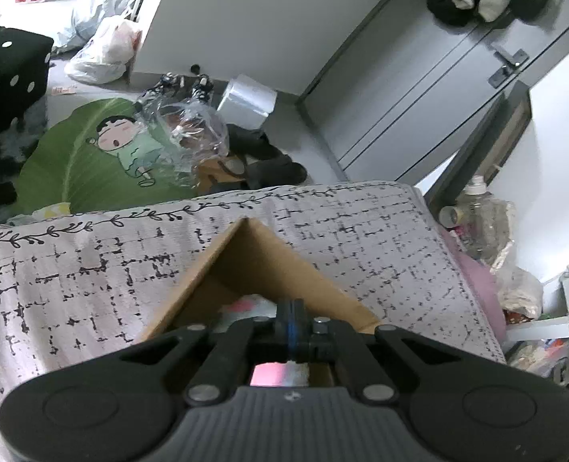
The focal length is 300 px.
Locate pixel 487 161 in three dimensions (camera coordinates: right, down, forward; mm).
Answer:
(594, -207, 708)

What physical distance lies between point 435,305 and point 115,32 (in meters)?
1.167

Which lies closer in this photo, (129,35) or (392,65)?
(129,35)

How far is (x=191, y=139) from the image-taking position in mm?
876

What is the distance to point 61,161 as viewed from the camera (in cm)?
64.0

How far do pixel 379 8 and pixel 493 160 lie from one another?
848 millimetres

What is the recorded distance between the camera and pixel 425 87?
97.0 cm

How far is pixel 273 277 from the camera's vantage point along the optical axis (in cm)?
24.3

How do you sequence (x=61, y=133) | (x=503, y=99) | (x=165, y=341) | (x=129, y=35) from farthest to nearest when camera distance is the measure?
(x=129, y=35) > (x=61, y=133) > (x=503, y=99) > (x=165, y=341)

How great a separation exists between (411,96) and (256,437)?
124.2 centimetres

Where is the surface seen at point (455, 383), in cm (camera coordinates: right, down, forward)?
(4.1, 3.6, 5.6)

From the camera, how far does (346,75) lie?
123.1 centimetres

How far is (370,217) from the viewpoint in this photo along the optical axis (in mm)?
451

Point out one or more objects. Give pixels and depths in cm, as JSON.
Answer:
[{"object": "bedspread", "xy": [75, 272], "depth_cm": 19.5}, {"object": "brown cardboard box", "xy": [255, 256], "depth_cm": 23.6}, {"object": "green cartoon cushion", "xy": [107, 160], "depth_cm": 73.1}]

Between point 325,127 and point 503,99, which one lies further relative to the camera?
point 325,127

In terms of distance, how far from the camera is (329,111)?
133.8 centimetres

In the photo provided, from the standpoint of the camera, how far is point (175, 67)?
0.973 m

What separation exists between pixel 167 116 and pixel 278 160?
419 millimetres
